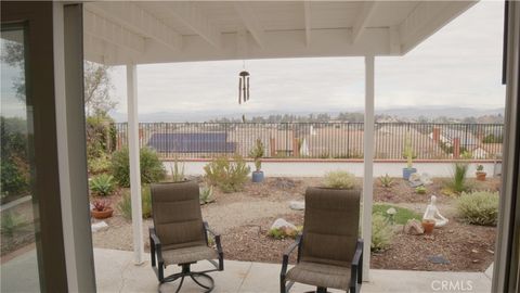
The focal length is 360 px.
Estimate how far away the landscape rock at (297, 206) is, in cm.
706.2
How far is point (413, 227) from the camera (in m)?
5.70
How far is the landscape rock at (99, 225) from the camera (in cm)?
649.0
